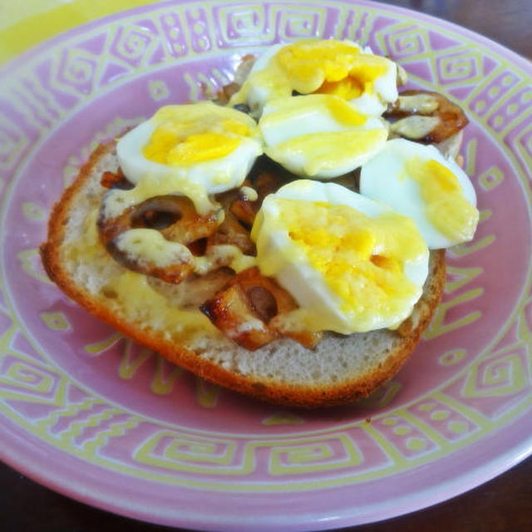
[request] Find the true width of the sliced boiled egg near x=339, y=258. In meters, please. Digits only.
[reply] 0.040
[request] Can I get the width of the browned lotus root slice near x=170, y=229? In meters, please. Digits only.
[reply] 0.032
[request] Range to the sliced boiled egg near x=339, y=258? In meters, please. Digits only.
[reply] 0.232
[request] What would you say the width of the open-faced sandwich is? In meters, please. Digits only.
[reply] 0.100
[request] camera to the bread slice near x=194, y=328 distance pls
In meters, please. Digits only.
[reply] 0.247
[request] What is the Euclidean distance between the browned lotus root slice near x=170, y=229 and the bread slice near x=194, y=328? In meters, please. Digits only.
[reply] 0.029
